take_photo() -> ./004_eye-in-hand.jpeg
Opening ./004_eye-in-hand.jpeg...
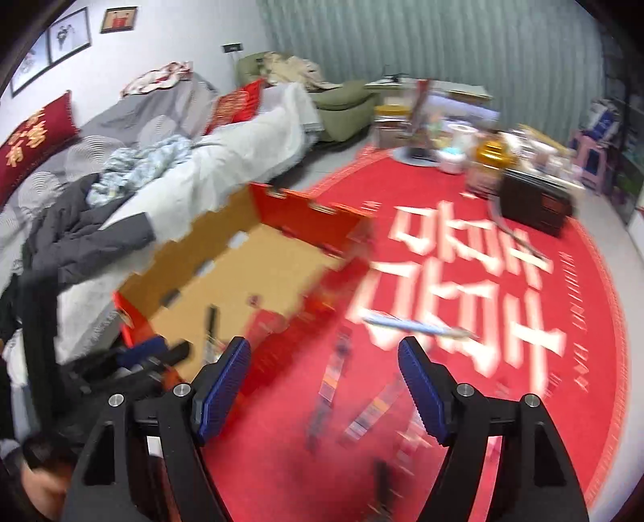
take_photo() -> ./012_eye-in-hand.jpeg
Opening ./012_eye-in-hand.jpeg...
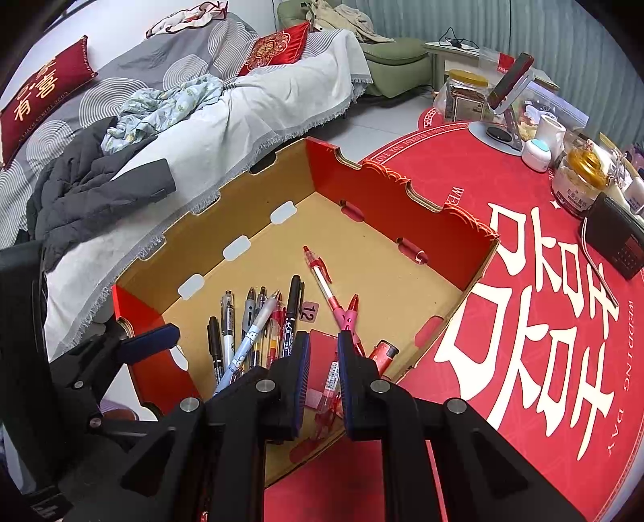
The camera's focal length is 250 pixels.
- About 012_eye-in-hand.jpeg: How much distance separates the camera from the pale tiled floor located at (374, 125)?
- 128.1 cm
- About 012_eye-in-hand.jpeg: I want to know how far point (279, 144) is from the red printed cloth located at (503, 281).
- 102.4 cm
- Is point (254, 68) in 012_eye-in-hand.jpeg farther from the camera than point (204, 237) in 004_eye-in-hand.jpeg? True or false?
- true
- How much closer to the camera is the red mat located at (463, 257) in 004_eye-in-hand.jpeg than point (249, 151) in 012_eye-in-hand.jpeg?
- 51.0 cm
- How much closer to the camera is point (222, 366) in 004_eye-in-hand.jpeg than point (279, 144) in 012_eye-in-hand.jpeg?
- 88.4 cm
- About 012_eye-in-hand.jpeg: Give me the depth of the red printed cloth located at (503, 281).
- 22.8 cm
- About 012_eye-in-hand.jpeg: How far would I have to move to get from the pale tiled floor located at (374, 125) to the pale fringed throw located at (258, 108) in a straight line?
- 81.2 cm
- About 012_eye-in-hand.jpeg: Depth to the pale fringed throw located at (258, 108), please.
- 75.6 cm
